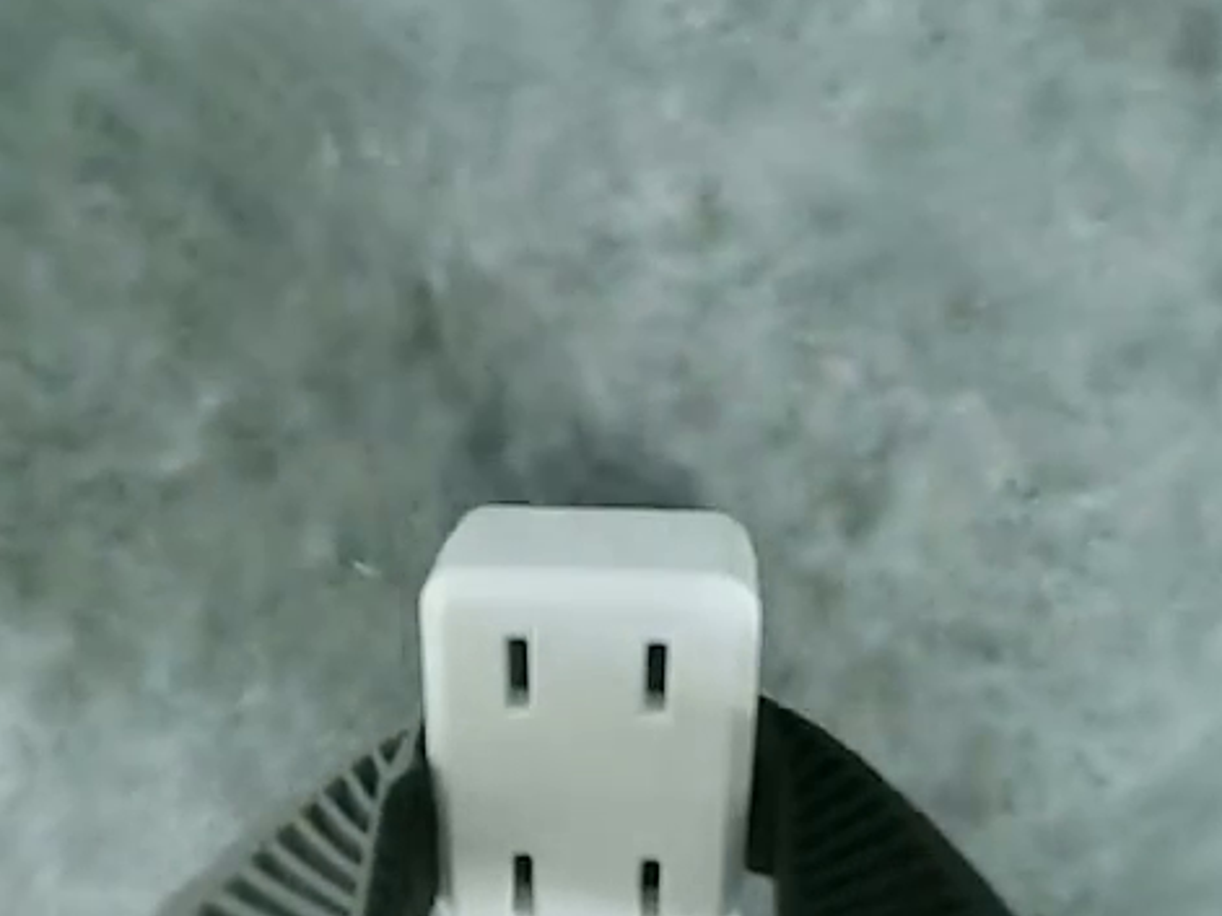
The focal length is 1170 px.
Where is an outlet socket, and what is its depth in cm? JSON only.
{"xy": [590, 624], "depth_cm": 10.2}
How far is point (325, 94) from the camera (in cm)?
11.9
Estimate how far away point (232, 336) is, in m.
0.13
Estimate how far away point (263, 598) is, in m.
0.14
